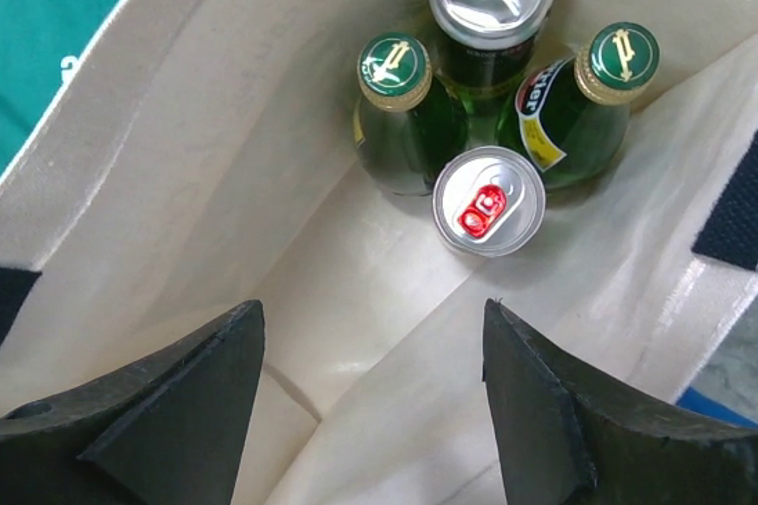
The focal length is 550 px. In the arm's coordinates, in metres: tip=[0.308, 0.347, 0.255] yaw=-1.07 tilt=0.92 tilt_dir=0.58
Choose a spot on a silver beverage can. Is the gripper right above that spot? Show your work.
Silver beverage can: at (487, 191)
Going straight down, the gripper lands at: (423, 286)
Offset right in the image ≈ 0.038 m
Offset up in the image ≈ 0.049 m
Image right, in the arm's axes = (cos(yaw), sin(yaw)) = (cos(-1.07), sin(-1.07)) = (0.480, -0.877)
Image up, in the arm's axes = (-sin(yaw), cos(yaw)) = (0.877, 0.480)
Move = offset right * image right + offset up * image up = 0.038 * (0.480, -0.877) + 0.049 * (0.877, 0.480) = (0.061, -0.010) m
Goal = tip + move = (0.308, 0.347) + (0.061, -0.010) = (0.369, 0.337) m
Distance to move = sqrt(0.061^2 + (-0.010)^2) = 0.062 m
Lined up (within 0.02 m)? 0.062 >= 0.02, so no
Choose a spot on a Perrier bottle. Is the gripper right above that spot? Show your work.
Perrier bottle: at (565, 119)
Going straight down, the gripper lands at: (423, 286)
Offset right in the image ≈ 0.074 m
Offset up in the image ≈ 0.081 m
Image right, in the arm's axes = (cos(yaw), sin(yaw)) = (cos(-1.07), sin(-1.07)) = (0.480, -0.877)
Image up, in the arm's axes = (-sin(yaw), cos(yaw)) = (0.877, 0.480)
Move = offset right * image right + offset up * image up = 0.074 * (0.480, -0.877) + 0.081 * (0.877, 0.480) = (0.107, -0.026) m
Goal = tip + move = (0.308, 0.347) + (0.107, -0.026) = (0.415, 0.321) m
Distance to move = sqrt(0.107^2 + (-0.026)^2) = 0.110 m
Lined up (within 0.02 m)? 0.110 >= 0.02, so no
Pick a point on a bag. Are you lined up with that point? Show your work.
Bag: at (187, 181)
Going straight down, the gripper lands at: (423, 286)
Offset right in the image ≈ -0.089 m
Offset up in the image ≈ 0.050 m
Image right, in the arm's axes = (cos(yaw), sin(yaw)) = (cos(-1.07), sin(-1.07)) = (0.480, -0.877)
Image up, in the arm's axes = (-sin(yaw), cos(yaw)) = (0.877, 0.480)
Move = offset right * image right + offset up * image up = -0.089 * (0.480, -0.877) + 0.050 * (0.877, 0.480) = (0.001, 0.102) m
Goal = tip + move = (0.308, 0.347) + (0.001, 0.102) = (0.309, 0.449) m
Distance to move = sqrt(0.001^2 + 0.102^2) = 0.102 m
Lined up (within 0.02 m)? 0.102 >= 0.02, so no
